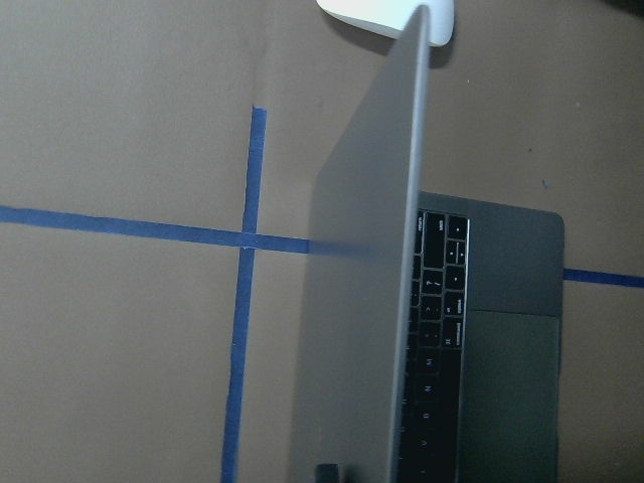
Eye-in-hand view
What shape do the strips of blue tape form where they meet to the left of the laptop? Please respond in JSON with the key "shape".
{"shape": "cross"}
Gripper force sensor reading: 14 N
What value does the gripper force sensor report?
The gripper force sensor reports 14 N.
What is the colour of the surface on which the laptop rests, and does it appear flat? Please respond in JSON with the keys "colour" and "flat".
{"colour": "brown", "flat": true}
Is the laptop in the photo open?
Yes, the laptop is open.
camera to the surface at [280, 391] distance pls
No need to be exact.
about 31 cm
